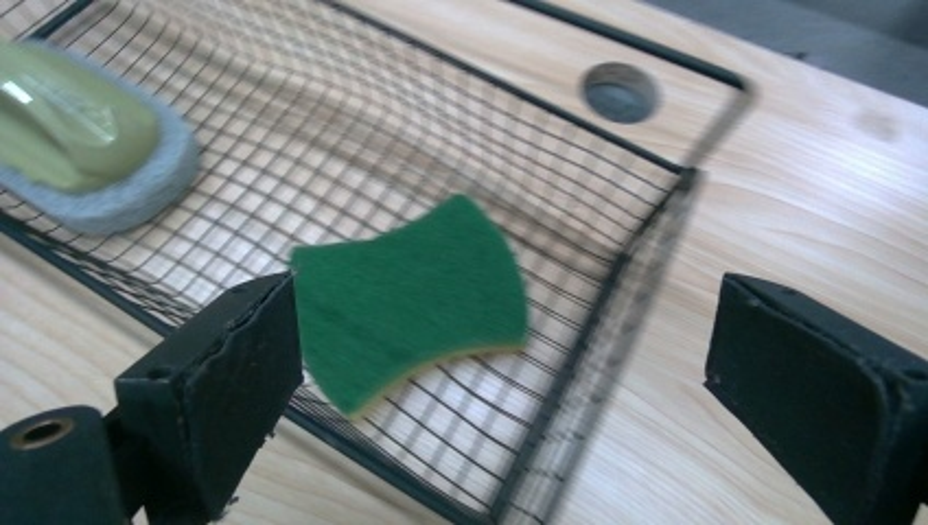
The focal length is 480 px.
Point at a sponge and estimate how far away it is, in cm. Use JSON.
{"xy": [97, 147], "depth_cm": 21.5}
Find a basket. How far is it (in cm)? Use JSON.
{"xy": [353, 125], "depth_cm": 27.1}
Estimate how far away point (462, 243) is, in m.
0.241
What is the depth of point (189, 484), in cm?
6.1
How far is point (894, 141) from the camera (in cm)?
27.9
